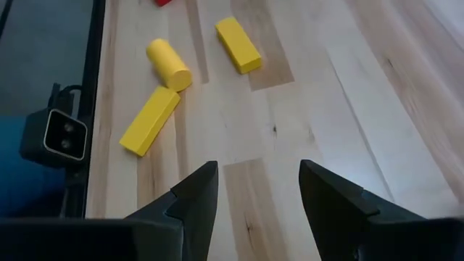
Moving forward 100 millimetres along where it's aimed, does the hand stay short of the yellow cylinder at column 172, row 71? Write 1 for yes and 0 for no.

1

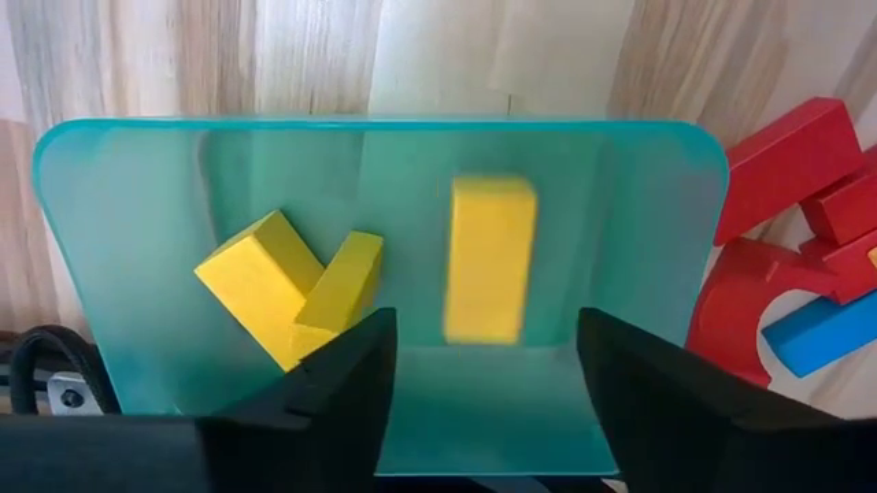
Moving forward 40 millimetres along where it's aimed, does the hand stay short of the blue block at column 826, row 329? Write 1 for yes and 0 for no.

1

